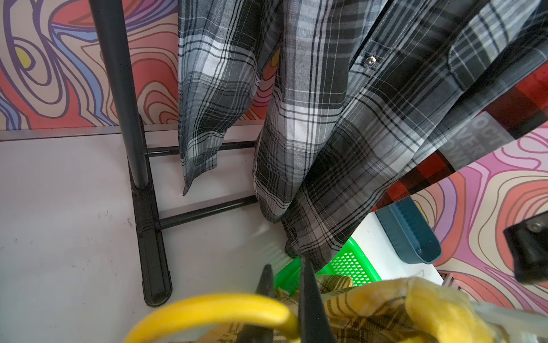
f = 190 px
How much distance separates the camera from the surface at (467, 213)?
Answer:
Approximately 24.3 in
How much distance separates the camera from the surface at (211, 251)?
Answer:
Approximately 15.4 in
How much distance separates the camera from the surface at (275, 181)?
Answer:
Approximately 13.2 in
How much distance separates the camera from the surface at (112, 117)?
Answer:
Approximately 17.4 in
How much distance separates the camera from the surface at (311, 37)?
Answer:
Approximately 6.7 in
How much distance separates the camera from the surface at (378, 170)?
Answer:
Approximately 9.9 in
